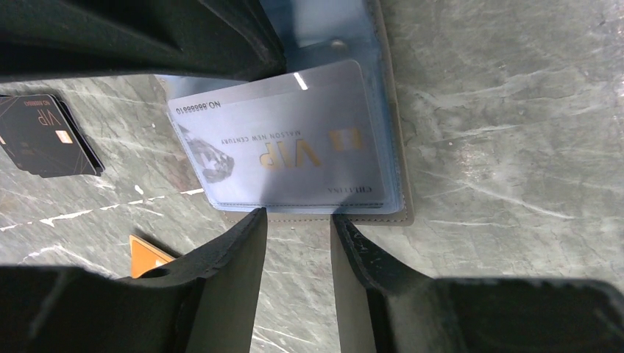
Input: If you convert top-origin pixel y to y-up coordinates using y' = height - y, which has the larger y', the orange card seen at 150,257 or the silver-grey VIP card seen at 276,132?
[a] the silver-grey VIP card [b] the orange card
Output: [a]
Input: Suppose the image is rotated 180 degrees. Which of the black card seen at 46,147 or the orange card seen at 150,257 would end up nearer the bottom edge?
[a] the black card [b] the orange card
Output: [a]
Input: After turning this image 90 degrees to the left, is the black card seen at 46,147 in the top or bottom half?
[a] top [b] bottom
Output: [b]
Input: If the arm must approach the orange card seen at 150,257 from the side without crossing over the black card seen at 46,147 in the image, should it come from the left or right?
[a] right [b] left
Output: [a]
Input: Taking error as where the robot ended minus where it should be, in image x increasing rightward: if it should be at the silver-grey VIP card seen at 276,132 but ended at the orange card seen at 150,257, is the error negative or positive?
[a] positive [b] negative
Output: [b]
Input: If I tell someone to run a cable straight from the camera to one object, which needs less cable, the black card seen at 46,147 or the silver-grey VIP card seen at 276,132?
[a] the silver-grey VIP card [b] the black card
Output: [a]
